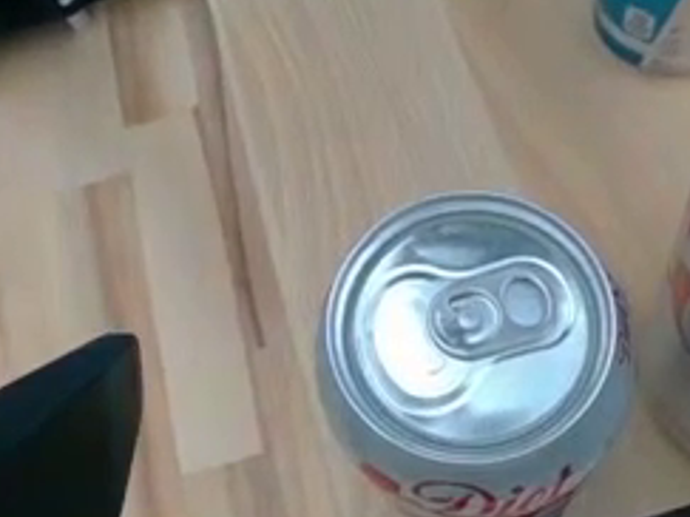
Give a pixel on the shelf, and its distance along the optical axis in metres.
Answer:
(325, 117), 0.342 metres

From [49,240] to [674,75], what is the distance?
34.6cm

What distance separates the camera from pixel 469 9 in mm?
351

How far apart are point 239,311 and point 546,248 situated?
0.32 m

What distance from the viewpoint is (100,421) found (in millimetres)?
94

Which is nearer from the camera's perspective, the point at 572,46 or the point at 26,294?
the point at 572,46

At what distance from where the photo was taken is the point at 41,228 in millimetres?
518

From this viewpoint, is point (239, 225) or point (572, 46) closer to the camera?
point (572, 46)

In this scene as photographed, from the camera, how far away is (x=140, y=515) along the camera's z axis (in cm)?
44.4

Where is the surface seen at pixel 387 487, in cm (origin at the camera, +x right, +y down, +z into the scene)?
(0.9, 4.5, 18.4)

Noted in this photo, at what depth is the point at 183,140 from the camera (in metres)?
0.53

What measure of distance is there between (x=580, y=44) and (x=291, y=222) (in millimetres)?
126

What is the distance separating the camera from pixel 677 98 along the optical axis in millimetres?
319

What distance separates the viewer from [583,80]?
0.33 metres

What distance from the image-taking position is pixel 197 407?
0.46m

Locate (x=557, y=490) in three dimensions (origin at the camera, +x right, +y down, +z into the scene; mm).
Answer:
(41, 44, 176)

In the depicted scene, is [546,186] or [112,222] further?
[112,222]

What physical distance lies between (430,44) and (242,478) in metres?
0.22
